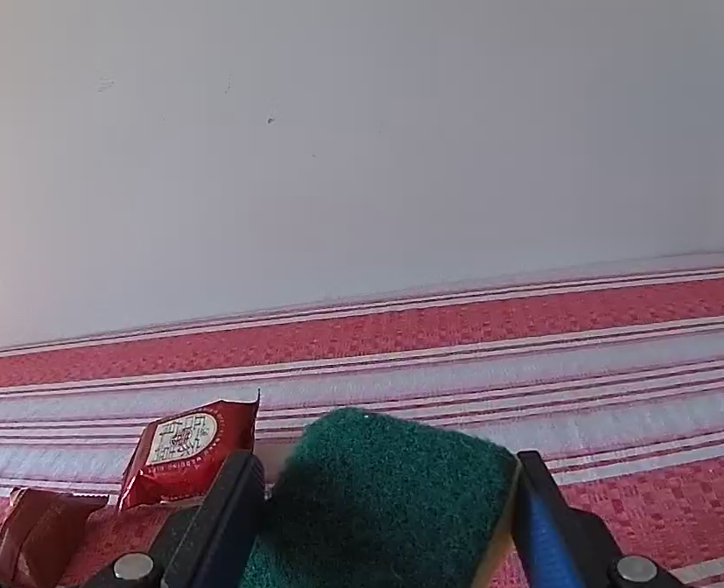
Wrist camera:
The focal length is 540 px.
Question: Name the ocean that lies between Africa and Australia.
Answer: The Indian Ocean.

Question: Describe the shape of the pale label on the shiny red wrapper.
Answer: The label is roughly oval.

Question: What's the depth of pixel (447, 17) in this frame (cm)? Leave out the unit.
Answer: 31.0

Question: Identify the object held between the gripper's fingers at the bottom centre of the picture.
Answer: It is a sponge with a rough dark green scouring side.

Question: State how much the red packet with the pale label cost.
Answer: I can't tell its price from the photo.

